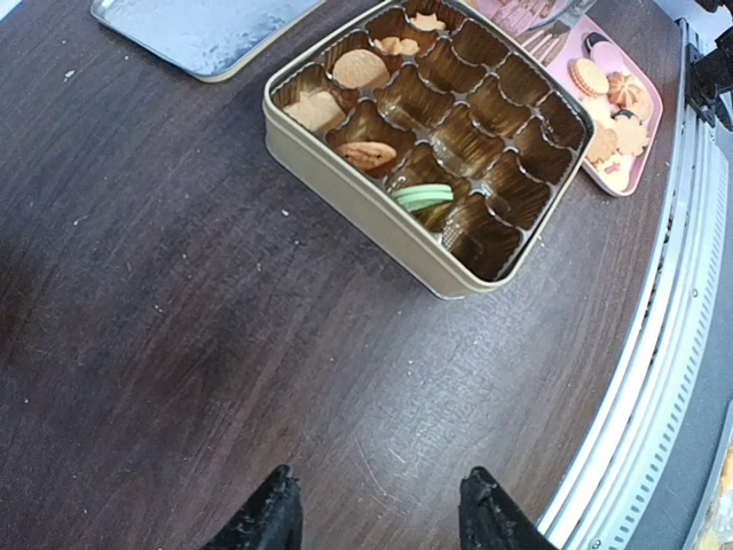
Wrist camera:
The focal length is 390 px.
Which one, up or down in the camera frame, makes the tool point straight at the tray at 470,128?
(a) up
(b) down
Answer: (a) up
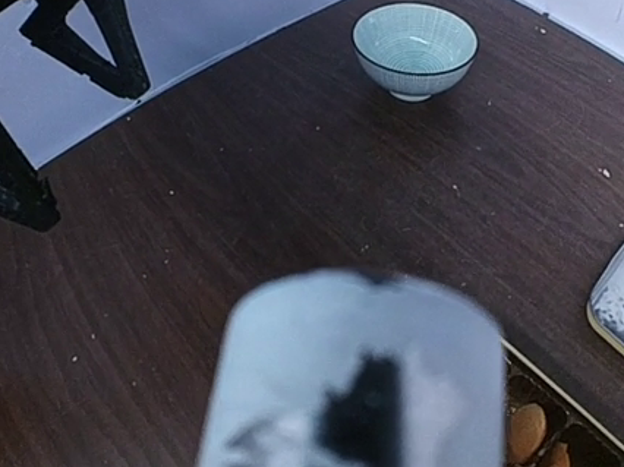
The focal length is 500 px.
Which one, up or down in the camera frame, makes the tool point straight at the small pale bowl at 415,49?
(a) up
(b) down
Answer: (a) up
